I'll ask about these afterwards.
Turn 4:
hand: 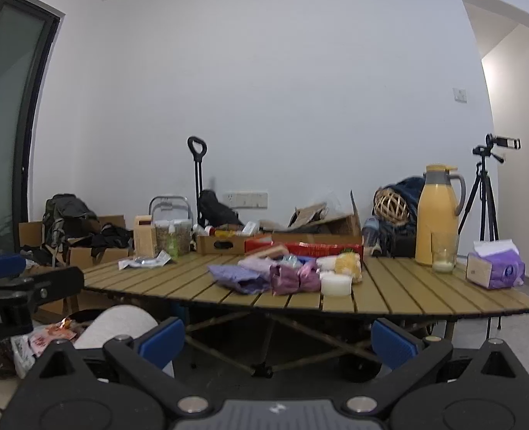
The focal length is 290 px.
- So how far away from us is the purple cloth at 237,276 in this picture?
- Roughly 54.6 centimetres.
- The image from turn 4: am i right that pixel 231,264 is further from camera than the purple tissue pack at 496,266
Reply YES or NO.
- YES.
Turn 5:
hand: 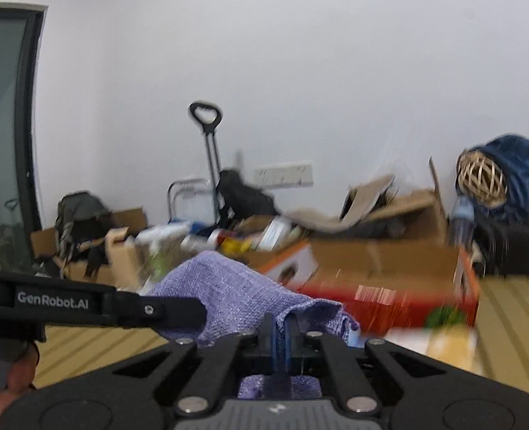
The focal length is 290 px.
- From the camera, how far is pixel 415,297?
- Roughly 30.4 centimetres.
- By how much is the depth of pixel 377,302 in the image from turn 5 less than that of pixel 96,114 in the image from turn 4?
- 147.1 centimetres.
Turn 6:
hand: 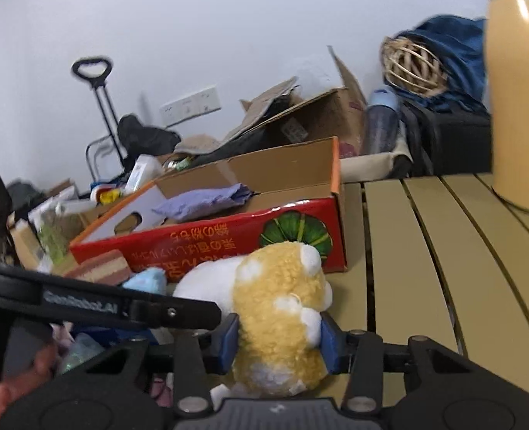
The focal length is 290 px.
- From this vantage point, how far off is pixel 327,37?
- Roughly 78.2 centimetres.
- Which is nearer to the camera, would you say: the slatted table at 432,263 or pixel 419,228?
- The slatted table at 432,263.
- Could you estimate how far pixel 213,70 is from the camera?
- Roughly 92.9 centimetres.
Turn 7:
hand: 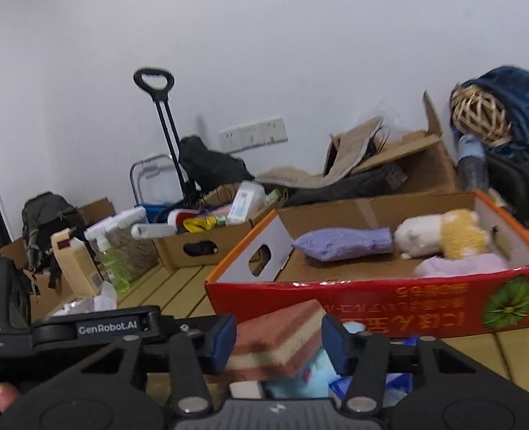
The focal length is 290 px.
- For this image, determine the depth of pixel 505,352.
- Roughly 15.5 centimetres.
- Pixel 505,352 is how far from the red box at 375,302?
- Roughly 13.2 centimetres.
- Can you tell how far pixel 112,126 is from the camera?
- Roughly 119.4 centimetres.
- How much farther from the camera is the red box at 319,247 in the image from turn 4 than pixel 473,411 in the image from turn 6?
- 69.0 centimetres.
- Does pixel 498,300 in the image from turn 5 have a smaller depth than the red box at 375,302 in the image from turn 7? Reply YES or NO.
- NO.
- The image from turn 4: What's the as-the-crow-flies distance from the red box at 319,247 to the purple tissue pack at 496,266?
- Roughly 44.6 centimetres.
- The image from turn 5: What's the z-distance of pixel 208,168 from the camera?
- Roughly 133.3 centimetres.
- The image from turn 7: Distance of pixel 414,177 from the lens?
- Roughly 53.7 centimetres.
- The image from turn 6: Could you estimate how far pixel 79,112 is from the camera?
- Roughly 112.1 centimetres.
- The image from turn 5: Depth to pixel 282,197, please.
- Roughly 121.1 centimetres.
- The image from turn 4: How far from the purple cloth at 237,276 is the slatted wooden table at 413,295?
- Roughly 35.0 centimetres.
